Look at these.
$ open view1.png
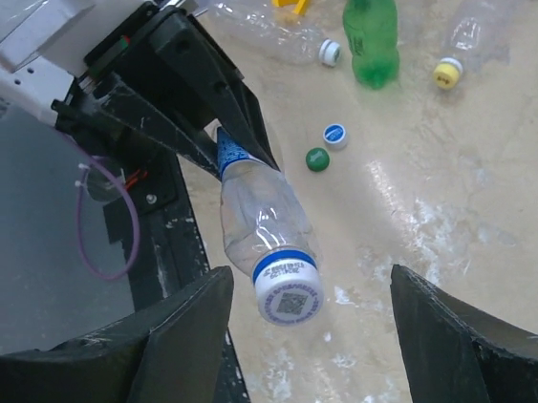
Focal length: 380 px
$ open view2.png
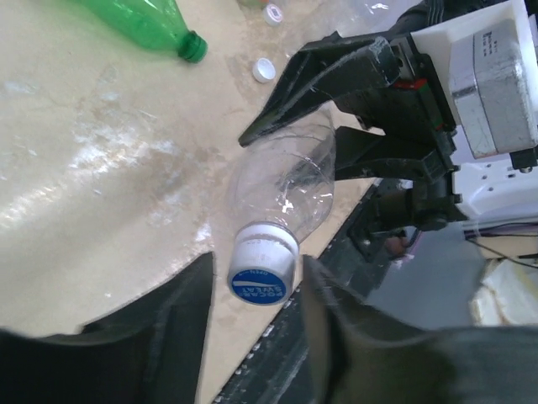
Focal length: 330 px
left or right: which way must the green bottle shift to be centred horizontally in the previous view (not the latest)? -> Left.
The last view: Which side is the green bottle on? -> Left.
